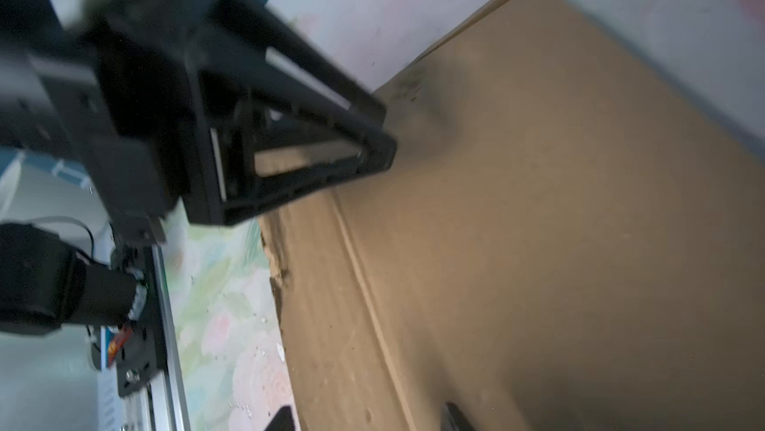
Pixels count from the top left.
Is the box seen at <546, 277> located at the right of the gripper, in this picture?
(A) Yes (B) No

A

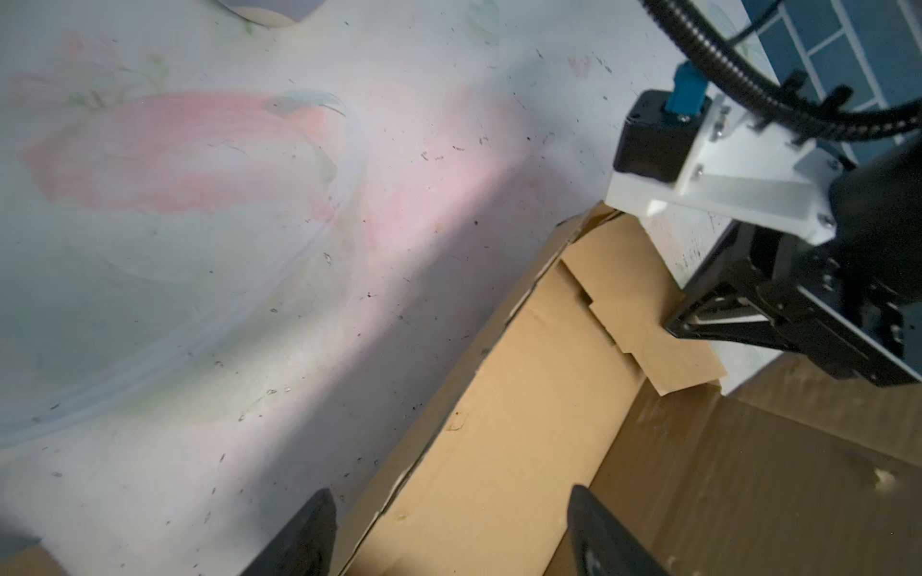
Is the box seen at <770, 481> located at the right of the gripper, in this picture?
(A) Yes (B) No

A

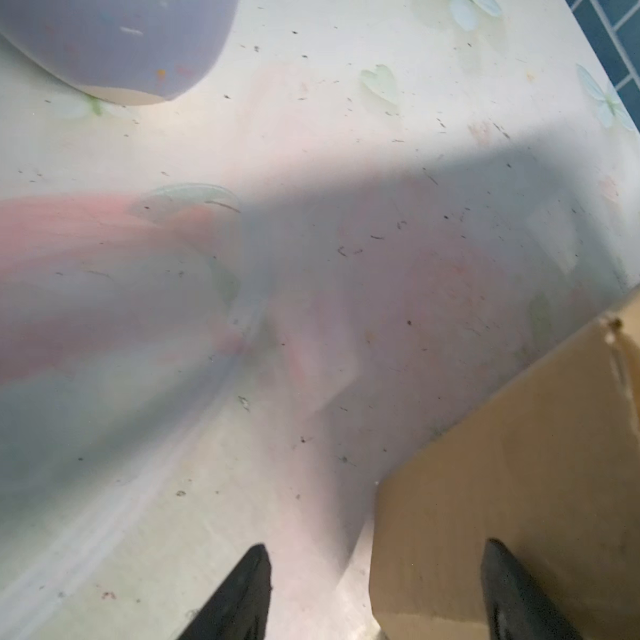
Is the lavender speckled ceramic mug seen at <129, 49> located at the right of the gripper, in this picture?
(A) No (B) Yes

A

